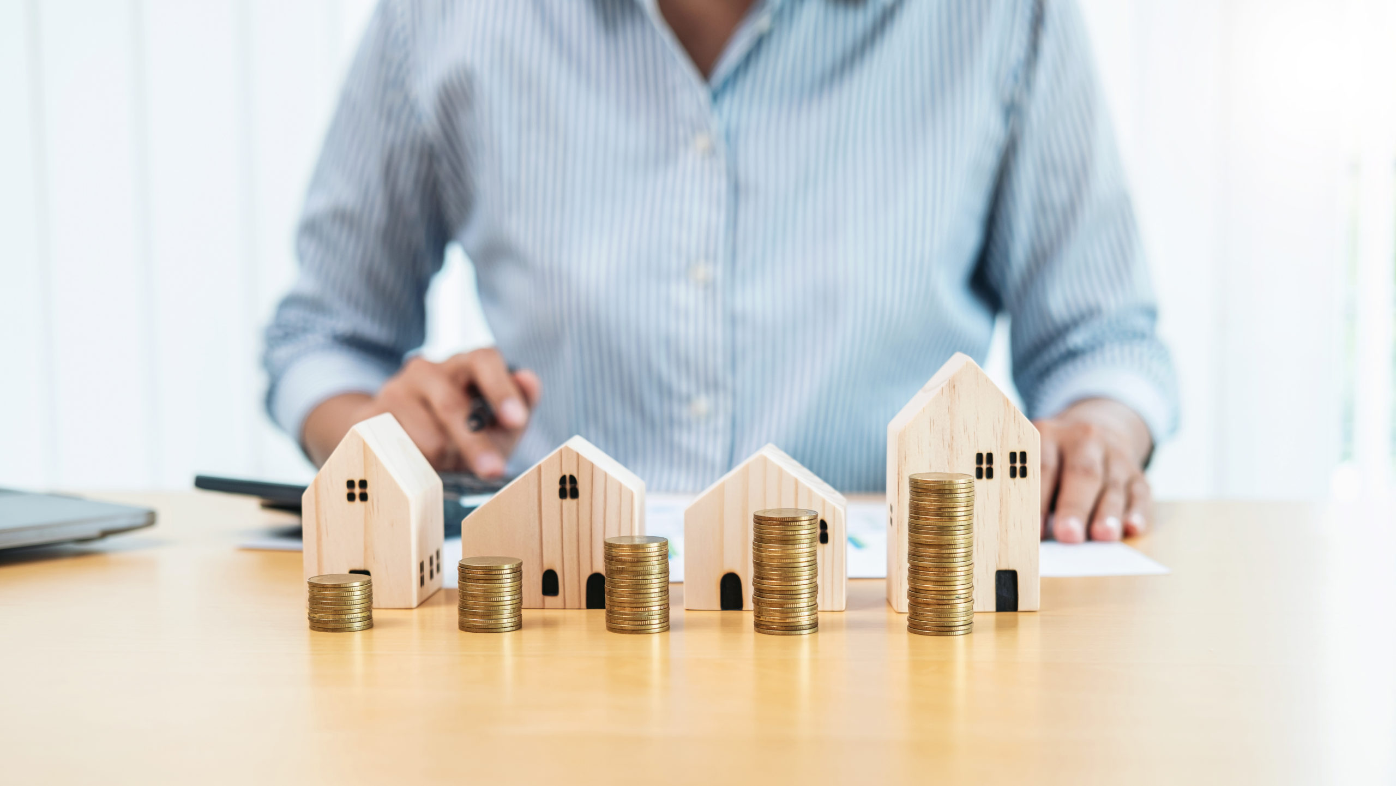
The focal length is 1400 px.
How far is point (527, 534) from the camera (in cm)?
44.5
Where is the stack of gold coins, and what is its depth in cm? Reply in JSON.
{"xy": [940, 553], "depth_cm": 41.2}
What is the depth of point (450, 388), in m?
0.61
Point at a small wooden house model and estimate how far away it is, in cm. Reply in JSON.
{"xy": [996, 471], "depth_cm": 43.5}
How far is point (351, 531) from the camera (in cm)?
44.7
